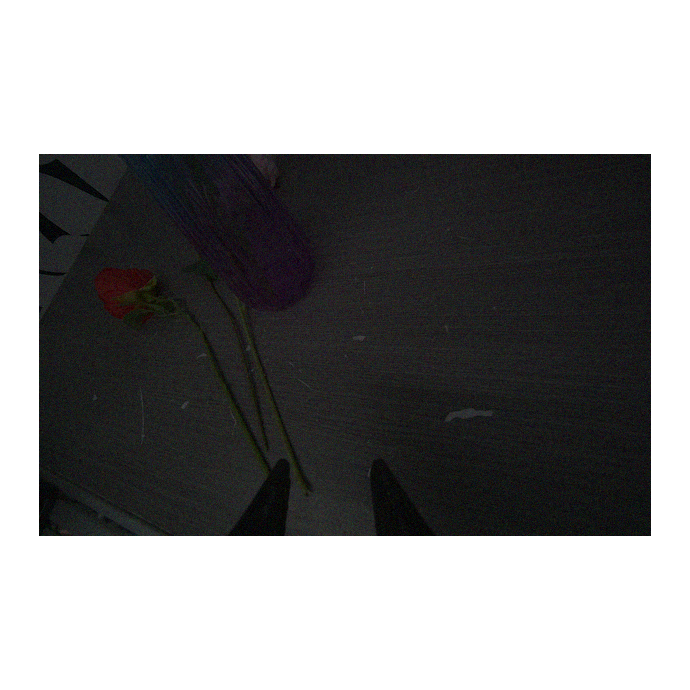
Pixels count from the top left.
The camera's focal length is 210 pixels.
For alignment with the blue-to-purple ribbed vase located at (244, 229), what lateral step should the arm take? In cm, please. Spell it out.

Seven centimetres left.

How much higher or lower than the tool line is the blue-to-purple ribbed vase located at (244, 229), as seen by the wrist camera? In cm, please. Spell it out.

Nine centimetres up.

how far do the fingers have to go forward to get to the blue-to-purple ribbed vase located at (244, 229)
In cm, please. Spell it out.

Fifteen centimetres.

